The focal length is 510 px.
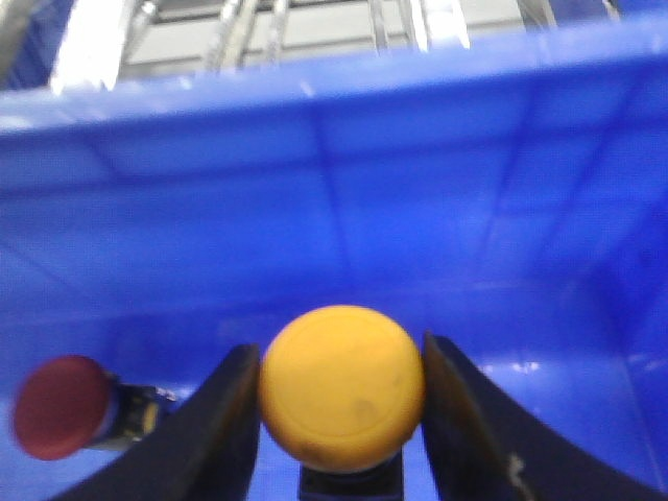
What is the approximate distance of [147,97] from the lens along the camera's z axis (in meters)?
0.141

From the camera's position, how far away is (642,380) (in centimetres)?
21.6

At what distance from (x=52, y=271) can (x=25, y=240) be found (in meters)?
0.029

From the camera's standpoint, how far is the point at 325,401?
0.318 feet

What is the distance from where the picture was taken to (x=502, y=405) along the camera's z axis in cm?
8.5

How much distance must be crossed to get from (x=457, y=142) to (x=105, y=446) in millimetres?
184

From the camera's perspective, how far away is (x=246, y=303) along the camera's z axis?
25.3 cm

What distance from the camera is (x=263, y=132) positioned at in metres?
0.138

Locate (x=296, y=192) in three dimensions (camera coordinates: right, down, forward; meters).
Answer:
(-0.013, -0.015, 0.165)

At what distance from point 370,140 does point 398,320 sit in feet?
0.443

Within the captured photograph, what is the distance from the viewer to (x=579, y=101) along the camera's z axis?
0.135 m

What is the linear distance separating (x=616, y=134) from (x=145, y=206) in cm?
14.6

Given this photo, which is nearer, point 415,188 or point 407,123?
point 407,123

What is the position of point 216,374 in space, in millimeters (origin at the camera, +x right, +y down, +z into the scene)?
(-23, 26, 98)

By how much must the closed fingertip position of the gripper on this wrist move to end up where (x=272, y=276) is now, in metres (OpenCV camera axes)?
(-0.030, -0.015, 0.111)

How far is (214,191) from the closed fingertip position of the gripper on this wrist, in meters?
0.076

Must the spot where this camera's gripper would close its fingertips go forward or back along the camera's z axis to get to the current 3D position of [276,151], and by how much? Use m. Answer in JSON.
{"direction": "forward", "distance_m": 0.028}

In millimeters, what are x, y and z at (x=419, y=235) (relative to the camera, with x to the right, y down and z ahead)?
(32, -2, 201)

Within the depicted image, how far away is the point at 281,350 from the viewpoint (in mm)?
104

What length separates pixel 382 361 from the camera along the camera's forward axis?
0.331ft

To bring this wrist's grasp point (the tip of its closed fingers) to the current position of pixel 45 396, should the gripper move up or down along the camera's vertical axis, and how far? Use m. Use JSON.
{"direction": "down", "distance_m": 0.026}

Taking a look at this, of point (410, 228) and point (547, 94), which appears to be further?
point (410, 228)

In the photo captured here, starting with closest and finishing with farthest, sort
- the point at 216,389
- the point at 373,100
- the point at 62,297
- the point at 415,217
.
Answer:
1. the point at 216,389
2. the point at 373,100
3. the point at 415,217
4. the point at 62,297

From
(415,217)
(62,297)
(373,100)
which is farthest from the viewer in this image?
(62,297)

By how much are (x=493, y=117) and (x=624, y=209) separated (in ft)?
0.282

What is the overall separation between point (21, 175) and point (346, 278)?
132 mm
